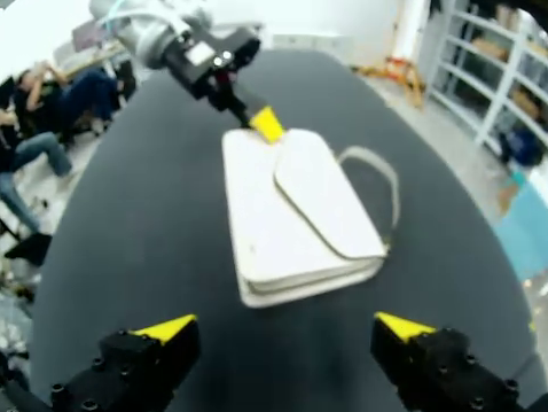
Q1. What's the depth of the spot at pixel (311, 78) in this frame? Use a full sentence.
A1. Looking through the camera, the spot at pixel (311, 78) is about 0.628 m away.

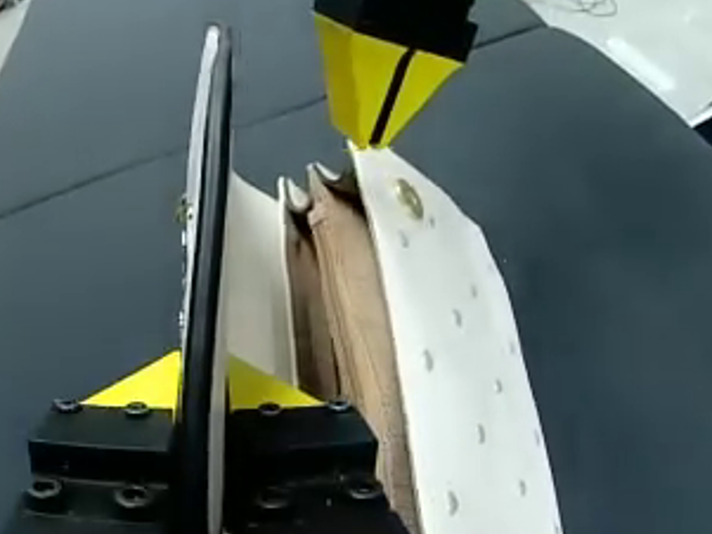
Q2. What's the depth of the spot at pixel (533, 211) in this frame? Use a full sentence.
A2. Looking through the camera, the spot at pixel (533, 211) is about 0.350 m away.

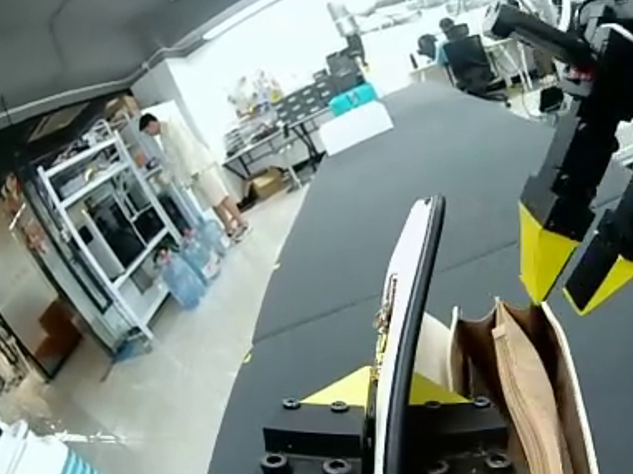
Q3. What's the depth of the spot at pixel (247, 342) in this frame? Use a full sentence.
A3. Looking through the camera, the spot at pixel (247, 342) is about 2.176 m away.

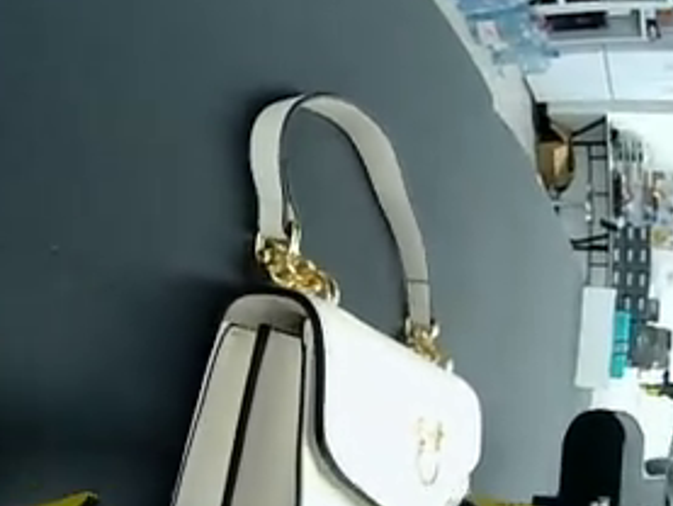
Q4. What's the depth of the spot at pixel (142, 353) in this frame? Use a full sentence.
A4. Looking through the camera, the spot at pixel (142, 353) is about 0.165 m away.

